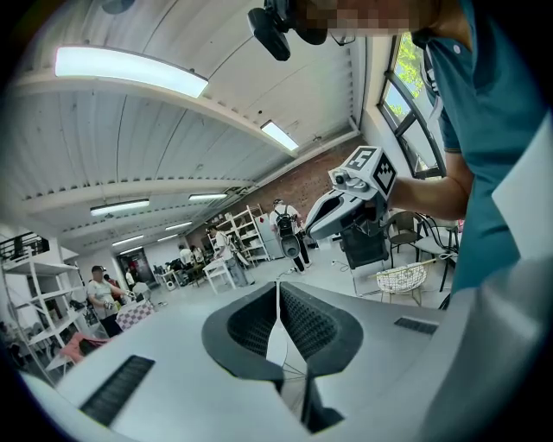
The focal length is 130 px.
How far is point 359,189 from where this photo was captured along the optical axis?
192 millimetres

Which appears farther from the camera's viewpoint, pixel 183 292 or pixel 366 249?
pixel 183 292

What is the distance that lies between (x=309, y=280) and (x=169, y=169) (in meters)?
3.599

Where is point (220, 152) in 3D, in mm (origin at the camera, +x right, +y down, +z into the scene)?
(-1170, -1424, 2480)

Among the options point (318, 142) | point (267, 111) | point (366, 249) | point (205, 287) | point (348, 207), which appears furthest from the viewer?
point (205, 287)

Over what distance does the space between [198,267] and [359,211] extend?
222.99 inches

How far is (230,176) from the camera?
3.800m

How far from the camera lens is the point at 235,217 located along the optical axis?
500.0cm

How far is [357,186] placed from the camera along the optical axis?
194mm

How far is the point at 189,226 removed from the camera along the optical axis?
223.93 inches

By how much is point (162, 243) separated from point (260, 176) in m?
5.645

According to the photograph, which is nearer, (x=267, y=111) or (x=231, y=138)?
(x=267, y=111)

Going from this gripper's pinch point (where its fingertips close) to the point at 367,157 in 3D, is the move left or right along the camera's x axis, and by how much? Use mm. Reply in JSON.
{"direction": "right", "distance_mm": 148}

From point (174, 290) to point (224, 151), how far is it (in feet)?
19.642

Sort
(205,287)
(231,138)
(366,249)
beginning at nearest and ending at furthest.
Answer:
(366,249) < (231,138) < (205,287)

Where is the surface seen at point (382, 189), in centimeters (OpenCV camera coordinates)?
(17.2, -4.8, 17.4)

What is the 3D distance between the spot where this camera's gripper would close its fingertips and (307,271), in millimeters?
2920

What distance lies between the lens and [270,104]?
1.679 meters

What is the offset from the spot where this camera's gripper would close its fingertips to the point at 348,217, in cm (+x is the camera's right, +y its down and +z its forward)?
(11.0, -5.5, 8.6)

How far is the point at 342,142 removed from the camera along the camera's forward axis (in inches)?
130.19

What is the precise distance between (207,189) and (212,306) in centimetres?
326.7

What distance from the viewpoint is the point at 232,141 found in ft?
7.509

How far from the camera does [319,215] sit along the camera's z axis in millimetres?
234

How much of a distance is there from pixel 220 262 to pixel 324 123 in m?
4.251

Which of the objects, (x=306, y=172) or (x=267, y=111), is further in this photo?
(x=306, y=172)

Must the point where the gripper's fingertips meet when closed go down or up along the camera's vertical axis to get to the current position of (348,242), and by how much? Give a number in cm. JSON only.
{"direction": "down", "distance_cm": 22.4}

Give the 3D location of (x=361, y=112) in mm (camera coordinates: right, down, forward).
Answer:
(1965, -2449, 2167)
